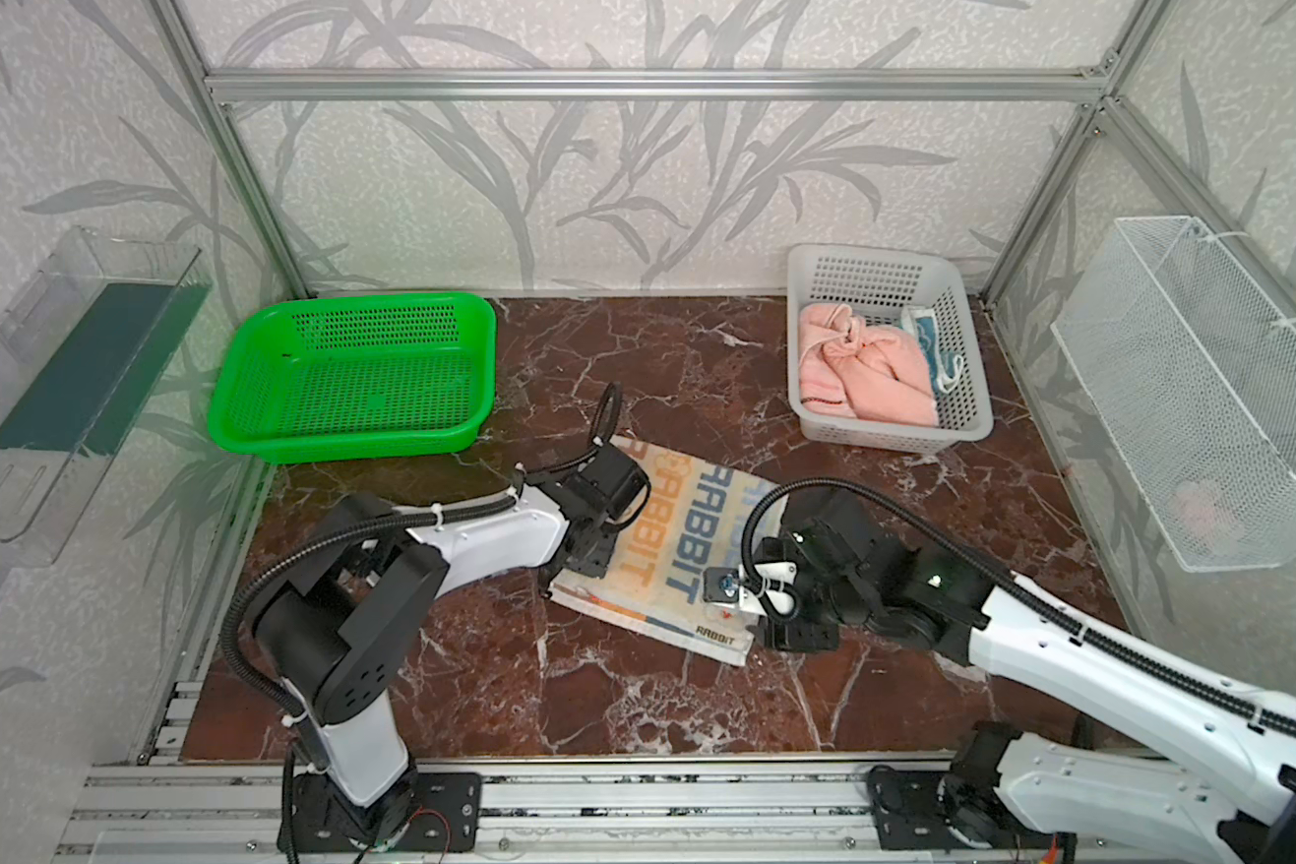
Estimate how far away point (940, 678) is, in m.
0.84
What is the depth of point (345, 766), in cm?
58.9
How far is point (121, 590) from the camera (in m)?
0.84
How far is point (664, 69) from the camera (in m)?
0.98
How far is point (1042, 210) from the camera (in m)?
1.12
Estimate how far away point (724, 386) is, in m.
1.12
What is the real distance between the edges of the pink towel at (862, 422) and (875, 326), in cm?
14.6
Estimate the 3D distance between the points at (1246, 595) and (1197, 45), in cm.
62.8
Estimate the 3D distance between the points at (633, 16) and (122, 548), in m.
0.89
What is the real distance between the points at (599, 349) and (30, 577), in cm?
75.2
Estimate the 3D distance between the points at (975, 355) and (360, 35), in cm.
94.1
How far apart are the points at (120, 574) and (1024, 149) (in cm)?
132.7
